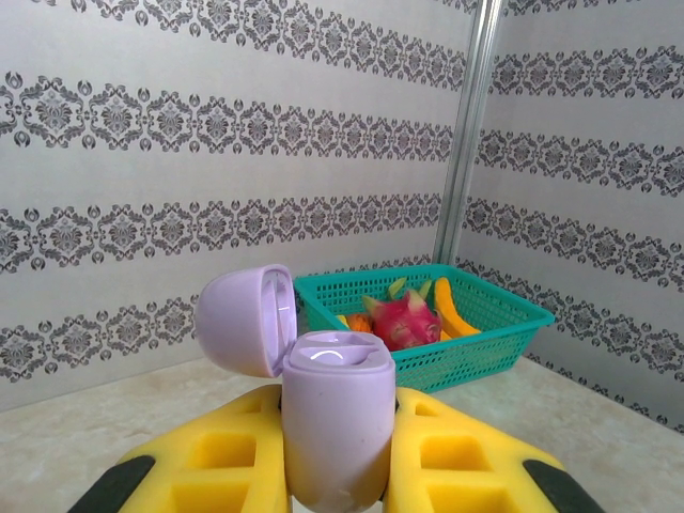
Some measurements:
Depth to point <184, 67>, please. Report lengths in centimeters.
49.9cm, roughly.
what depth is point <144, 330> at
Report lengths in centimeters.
Maybe 56.5cm.
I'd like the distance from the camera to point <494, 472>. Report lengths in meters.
Somewhere near 0.064m.
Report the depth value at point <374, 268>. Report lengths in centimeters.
Somewhere near 82.2cm.
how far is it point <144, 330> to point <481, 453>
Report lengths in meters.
Roughly 0.574m.
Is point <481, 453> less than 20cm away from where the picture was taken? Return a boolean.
True
